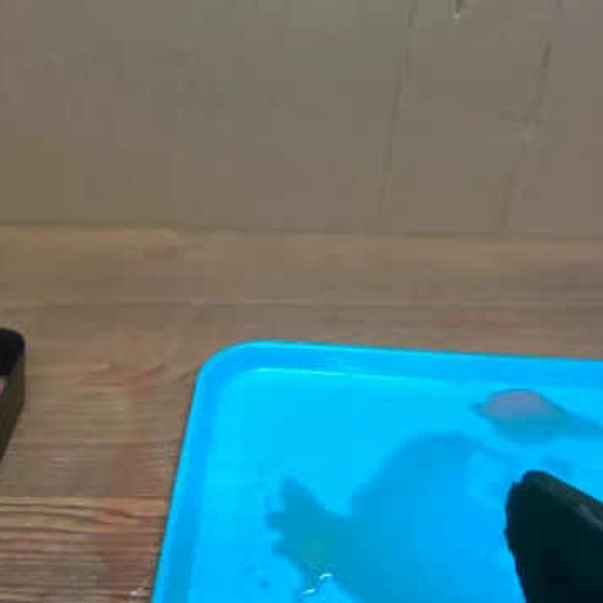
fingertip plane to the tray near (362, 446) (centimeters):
18.5
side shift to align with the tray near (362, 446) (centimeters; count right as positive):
7.0
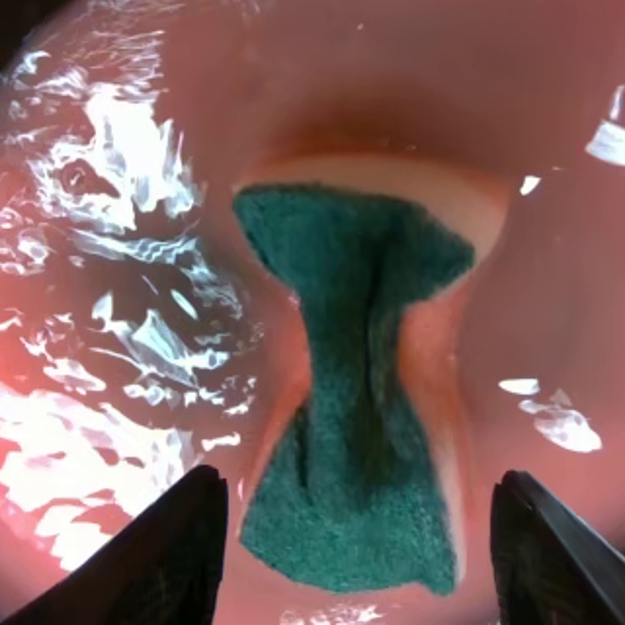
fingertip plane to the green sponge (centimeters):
2.3
